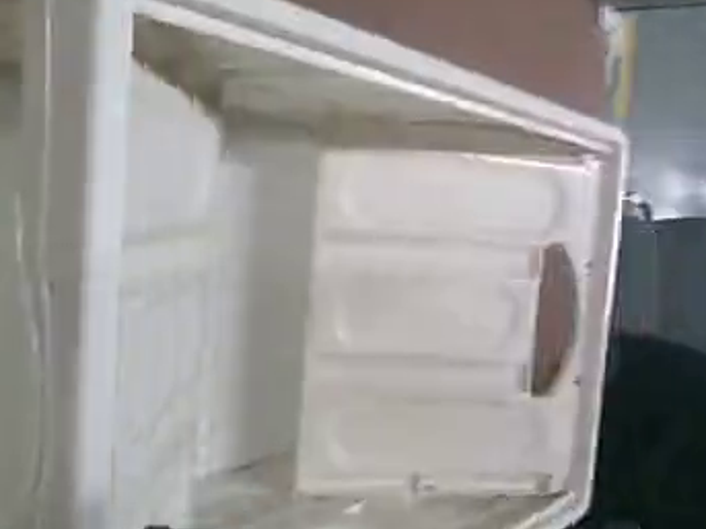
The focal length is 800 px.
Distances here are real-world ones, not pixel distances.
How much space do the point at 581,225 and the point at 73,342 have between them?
16.17 inches

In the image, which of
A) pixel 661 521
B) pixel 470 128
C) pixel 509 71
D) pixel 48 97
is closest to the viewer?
pixel 48 97

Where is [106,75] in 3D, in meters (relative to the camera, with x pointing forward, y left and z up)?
(0.235, 0.069, 0.053)

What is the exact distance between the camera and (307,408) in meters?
0.562

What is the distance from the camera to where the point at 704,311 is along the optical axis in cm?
156.0

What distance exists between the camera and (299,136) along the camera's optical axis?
57.8 cm

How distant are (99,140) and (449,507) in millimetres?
390

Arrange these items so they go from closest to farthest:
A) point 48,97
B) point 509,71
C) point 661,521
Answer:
point 48,97, point 509,71, point 661,521

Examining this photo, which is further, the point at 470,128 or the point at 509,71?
the point at 509,71

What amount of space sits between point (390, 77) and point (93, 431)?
0.193 m

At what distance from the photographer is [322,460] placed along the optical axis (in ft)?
1.846

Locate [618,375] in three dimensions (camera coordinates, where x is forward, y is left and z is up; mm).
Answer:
(1165, -402, -168)

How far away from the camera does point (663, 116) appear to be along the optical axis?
4.055m

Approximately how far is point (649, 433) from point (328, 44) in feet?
3.165

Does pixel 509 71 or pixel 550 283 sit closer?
pixel 550 283

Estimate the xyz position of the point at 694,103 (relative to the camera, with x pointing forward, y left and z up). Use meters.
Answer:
(4.404, -1.962, 0.927)

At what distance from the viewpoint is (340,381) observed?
0.562 metres

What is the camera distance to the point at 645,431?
1.106 metres

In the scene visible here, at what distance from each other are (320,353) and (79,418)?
33.0 cm

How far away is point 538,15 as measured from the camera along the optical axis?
0.890 meters

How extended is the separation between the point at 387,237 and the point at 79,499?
346 millimetres

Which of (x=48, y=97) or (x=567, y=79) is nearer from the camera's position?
(x=48, y=97)

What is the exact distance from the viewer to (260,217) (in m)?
0.560
